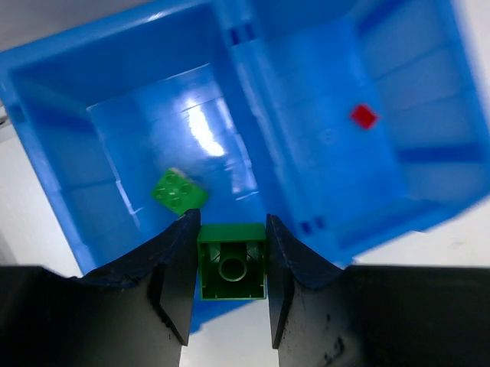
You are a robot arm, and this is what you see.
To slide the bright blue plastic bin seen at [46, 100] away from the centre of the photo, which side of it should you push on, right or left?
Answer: right
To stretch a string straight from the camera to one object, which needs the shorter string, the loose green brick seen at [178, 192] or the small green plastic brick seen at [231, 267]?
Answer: the small green plastic brick
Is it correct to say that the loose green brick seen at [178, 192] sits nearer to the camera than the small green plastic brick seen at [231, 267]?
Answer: no
